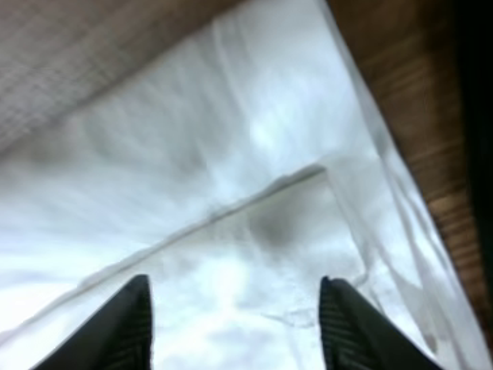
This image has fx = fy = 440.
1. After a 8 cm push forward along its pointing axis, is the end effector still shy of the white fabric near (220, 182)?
no
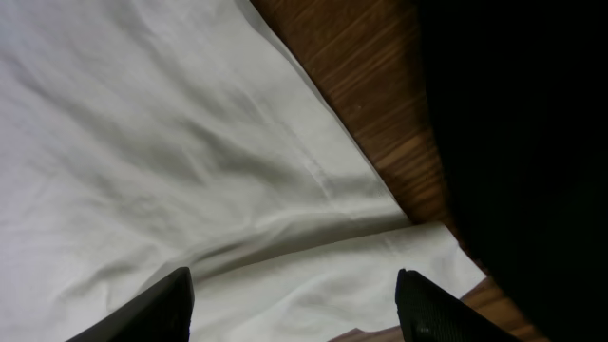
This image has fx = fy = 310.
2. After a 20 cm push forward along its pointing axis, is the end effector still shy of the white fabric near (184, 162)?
no
